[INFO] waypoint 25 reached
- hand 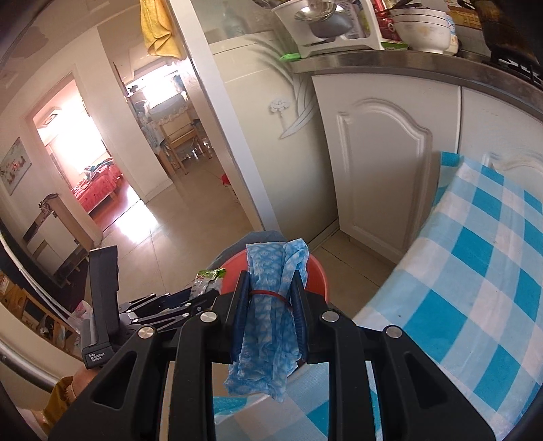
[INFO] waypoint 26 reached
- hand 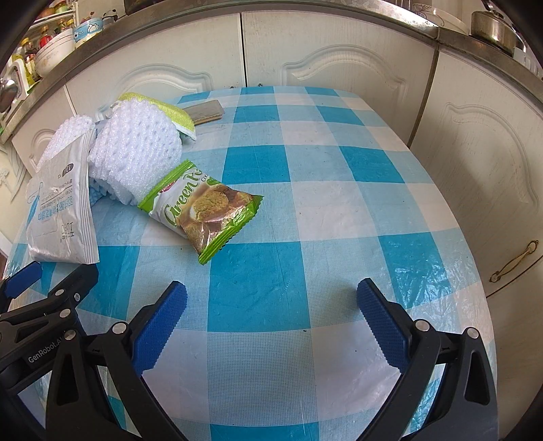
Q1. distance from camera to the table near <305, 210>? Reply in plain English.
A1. Somewhere near 14.9 cm.

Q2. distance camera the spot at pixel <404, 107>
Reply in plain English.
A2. The spot at pixel <404, 107> sits about 36.0 cm away.

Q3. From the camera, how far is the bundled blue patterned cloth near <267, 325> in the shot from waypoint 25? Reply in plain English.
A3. That's 9.9 cm.

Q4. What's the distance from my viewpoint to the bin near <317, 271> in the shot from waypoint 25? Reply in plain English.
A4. About 32.0 cm from the camera.

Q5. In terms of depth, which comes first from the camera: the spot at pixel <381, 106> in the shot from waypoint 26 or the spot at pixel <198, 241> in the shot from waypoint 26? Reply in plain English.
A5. The spot at pixel <198, 241> in the shot from waypoint 26, it seems.

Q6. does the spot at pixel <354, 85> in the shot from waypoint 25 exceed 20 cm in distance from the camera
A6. Yes.

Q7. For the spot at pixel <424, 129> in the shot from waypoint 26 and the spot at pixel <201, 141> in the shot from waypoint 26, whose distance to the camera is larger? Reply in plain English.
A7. The spot at pixel <424, 129> in the shot from waypoint 26 lies farther out.

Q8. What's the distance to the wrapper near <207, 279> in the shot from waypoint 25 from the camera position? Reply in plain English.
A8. It's roughly 25.9 cm from the lens.

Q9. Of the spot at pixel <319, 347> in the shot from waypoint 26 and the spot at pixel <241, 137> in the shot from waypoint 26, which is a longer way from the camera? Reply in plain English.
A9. The spot at pixel <241, 137> in the shot from waypoint 26 is further.

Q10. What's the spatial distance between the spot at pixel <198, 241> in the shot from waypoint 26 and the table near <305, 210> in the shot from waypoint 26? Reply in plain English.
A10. It comes to 7.7 cm.

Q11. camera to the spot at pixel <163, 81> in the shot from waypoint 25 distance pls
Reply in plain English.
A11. Approximately 311.5 cm.

